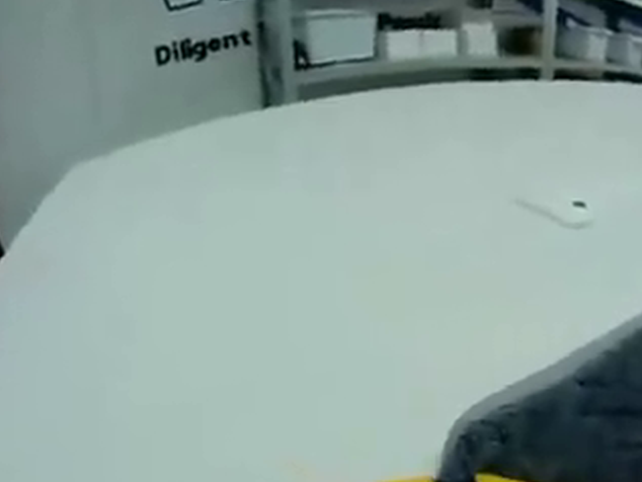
Say how far point (493,221) is from point (333,347). I need it in inches. Return JSON.
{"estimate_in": 5.7}
Say how far point (574,59) is from point (185,260). I need it in inches. Return JSON.
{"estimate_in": 117.3}
Say how far point (365,41) is from point (183,381). I need it in inches. Return JSON.
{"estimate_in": 86.4}
Does point (185,260) sit beyond the 20 inches mark from the camera? Return JSON.
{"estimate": false}
How far away does point (183,381) sit from the point where this was shot? I need it in inches. Return JSON.
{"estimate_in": 6.9}
Guess how far point (491,7) is from the lens. I need it in inches. Return JSON.
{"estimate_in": 98.5}
hey which is further back, point (493,221) or point (574,59)
Return JSON.
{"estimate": "point (574,59)"}
